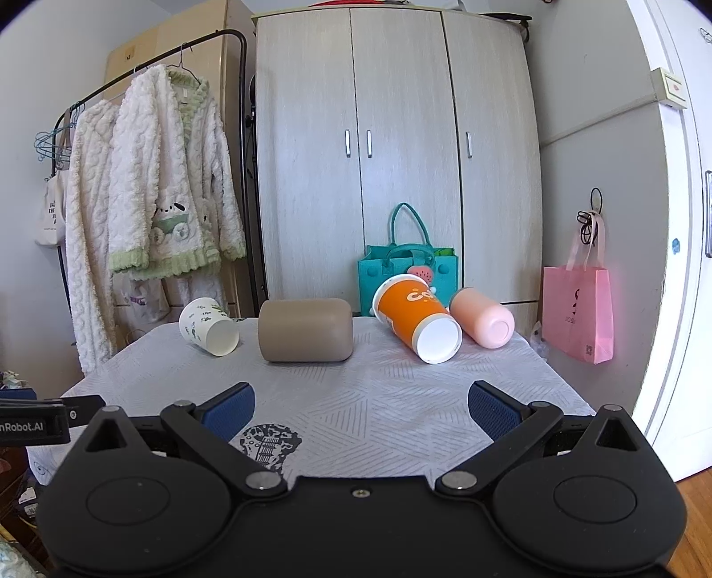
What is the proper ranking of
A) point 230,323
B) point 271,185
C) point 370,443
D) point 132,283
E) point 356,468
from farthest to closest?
point 132,283 > point 271,185 > point 230,323 > point 370,443 > point 356,468

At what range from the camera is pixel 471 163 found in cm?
103.8

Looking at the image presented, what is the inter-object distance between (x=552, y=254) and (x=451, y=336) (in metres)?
0.99

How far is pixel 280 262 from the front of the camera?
3.641 feet

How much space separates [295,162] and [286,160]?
0.03 meters

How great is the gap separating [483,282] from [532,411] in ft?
3.79

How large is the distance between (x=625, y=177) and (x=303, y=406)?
923 mm

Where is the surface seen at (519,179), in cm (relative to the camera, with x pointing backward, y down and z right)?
(-105.8, -48.3, 59.3)

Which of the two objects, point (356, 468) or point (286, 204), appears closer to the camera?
point (356, 468)

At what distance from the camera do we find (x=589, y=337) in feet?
2.47

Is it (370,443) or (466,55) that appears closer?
(370,443)

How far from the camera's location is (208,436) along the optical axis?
6.9 cm

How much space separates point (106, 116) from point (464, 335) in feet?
3.82

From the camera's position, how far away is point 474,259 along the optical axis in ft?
3.72

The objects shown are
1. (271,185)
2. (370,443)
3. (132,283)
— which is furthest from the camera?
(132,283)

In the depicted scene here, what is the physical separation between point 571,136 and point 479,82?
38.9 cm

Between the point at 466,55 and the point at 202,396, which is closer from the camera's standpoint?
the point at 202,396

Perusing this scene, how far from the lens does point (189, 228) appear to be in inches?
30.96

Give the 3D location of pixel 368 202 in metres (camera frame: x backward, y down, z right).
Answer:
(-1.067, -0.359, 0.029)

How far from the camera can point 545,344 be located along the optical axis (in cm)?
108.1

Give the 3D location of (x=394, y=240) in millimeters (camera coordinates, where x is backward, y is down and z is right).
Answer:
(-1086, -231, 114)

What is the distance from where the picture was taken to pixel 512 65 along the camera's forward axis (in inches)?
36.16

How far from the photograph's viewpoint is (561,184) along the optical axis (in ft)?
3.17
